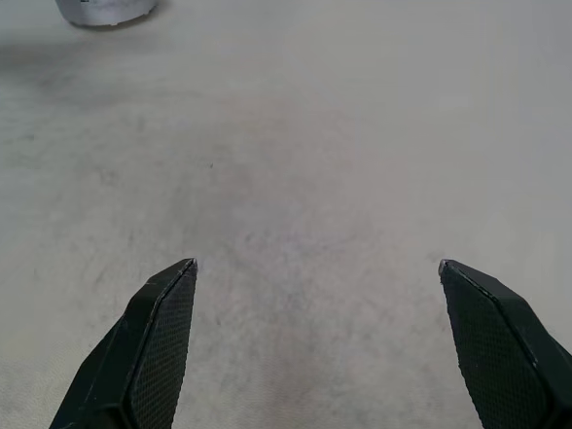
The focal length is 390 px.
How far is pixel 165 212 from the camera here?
0.702 ft

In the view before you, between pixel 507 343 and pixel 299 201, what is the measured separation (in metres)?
0.152

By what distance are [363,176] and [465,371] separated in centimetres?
15.4

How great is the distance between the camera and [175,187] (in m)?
0.228

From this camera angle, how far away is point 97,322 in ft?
0.556

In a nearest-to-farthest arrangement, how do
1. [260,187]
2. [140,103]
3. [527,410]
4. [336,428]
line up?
[527,410] < [336,428] < [260,187] < [140,103]

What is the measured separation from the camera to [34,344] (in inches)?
6.41

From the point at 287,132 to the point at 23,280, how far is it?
17.4 cm

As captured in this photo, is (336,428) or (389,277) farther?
(389,277)

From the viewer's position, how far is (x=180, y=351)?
0.290 ft

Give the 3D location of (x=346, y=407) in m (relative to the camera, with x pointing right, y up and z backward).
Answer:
(0.023, -0.073, -0.145)

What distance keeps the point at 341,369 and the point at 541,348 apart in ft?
0.317

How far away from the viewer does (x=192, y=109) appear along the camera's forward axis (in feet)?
0.929

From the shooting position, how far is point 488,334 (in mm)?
80

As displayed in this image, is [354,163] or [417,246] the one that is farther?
[354,163]

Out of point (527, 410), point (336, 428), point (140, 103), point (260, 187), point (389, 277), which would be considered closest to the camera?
point (527, 410)

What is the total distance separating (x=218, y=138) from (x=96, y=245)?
0.105m

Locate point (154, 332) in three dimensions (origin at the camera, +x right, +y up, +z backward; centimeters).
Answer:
(-2.5, -2.2, -7.2)

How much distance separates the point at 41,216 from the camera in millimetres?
214

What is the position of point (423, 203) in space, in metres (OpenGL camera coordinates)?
(0.076, 0.006, -0.215)

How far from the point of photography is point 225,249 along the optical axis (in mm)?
196

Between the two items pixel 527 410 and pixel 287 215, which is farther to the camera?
pixel 287 215

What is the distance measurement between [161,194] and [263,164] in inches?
2.48
